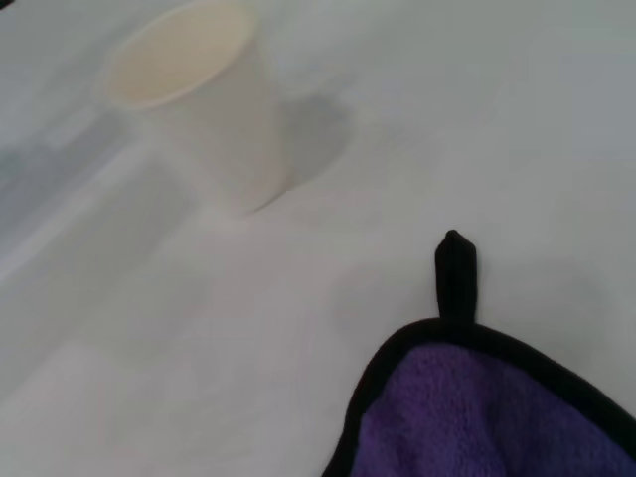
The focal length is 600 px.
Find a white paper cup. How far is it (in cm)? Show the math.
Pixel: (189, 75)
Edges: (151, 23), (289, 173)
Span in the image = sqrt((289 - 151)**2 + (173 - 23)**2) = 204 px
Actual span ~ 9.5 cm
Depth = focal length * actual span / span in the image = 600 * 9.5 / 204 = 27.9 cm
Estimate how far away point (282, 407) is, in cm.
23.1
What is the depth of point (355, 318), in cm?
24.7
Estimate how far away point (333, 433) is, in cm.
21.8
